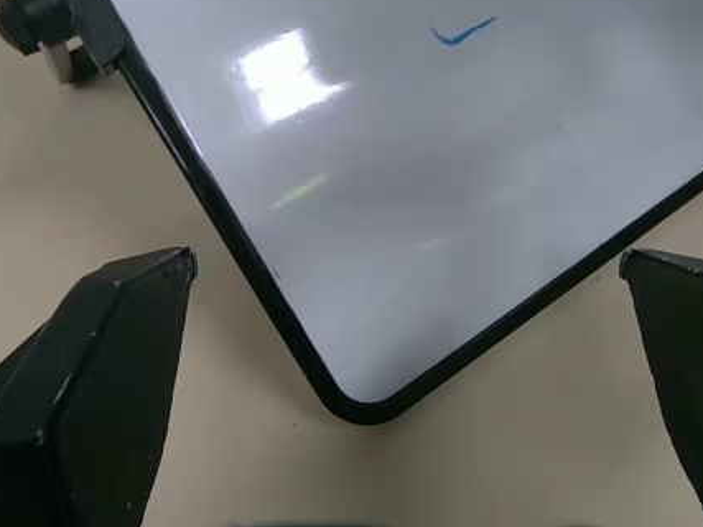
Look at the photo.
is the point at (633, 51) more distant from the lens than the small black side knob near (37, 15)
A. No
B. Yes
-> B
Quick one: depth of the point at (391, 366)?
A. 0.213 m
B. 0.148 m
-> B
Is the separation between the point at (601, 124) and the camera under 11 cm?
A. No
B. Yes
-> A
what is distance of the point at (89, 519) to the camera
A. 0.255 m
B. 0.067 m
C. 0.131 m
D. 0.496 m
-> B
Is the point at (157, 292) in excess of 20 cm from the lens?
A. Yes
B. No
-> B
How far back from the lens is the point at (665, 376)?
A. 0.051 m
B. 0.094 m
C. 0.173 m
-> B
